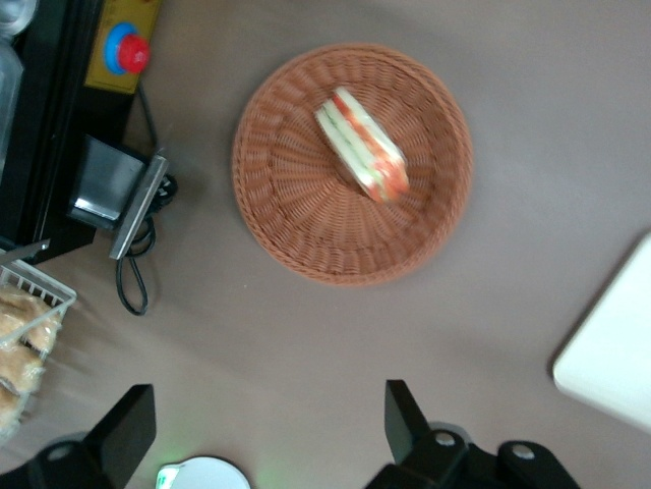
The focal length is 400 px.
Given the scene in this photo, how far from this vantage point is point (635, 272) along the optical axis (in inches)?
21.39

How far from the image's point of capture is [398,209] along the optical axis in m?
0.537

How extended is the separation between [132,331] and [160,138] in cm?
31.4

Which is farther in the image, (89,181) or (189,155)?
(189,155)

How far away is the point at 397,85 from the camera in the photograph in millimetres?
481

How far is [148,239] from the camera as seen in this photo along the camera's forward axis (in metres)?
0.588

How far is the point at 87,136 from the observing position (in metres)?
0.468

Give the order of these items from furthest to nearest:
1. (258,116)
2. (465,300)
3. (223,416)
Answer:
(223,416), (465,300), (258,116)

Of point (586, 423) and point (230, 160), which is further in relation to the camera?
point (586, 423)

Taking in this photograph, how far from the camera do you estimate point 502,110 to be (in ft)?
1.657

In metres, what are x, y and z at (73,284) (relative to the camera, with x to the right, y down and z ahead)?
(-0.407, 0.056, 0.626)

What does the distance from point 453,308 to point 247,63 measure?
445 millimetres

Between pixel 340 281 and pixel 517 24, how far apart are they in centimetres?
38.5

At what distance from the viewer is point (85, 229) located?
56.0cm

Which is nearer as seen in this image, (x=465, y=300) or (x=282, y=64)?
(x=282, y=64)

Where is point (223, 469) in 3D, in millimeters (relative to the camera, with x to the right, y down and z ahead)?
(-183, 382, 684)

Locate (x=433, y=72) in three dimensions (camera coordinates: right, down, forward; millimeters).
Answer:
(134, -225, 499)

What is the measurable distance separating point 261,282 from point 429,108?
336mm

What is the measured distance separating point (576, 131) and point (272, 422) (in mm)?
626

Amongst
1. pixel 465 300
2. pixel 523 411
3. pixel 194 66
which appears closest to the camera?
pixel 194 66

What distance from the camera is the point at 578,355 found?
583mm

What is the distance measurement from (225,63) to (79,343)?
0.509 m

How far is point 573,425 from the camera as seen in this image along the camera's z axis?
0.617 m
